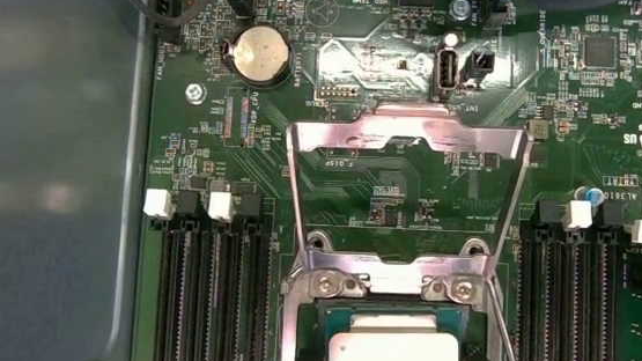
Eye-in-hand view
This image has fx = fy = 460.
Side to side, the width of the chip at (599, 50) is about 0.5 inches.
